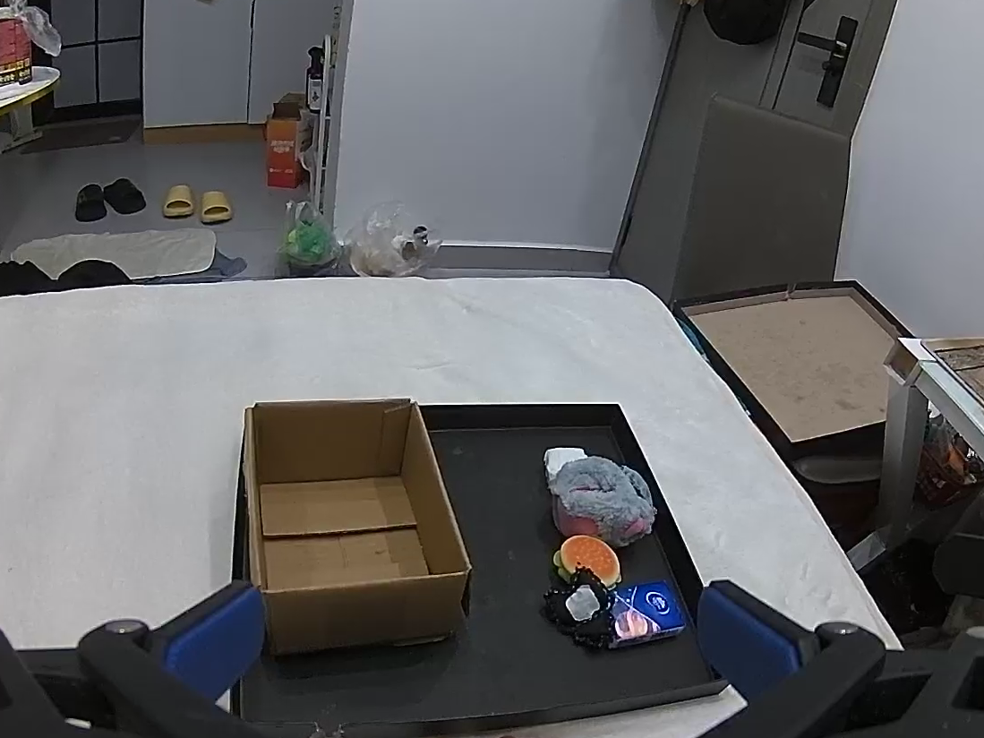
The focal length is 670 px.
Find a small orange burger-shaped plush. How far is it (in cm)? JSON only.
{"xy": [586, 556], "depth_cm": 56.2}
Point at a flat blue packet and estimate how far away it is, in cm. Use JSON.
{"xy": [648, 612], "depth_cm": 53.6}
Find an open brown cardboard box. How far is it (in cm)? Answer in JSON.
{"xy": [346, 520], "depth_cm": 57.3}
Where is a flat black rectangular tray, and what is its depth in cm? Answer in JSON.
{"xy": [492, 673], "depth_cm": 49.3}
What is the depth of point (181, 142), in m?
2.436
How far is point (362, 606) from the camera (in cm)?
43.7
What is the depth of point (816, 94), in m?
1.140
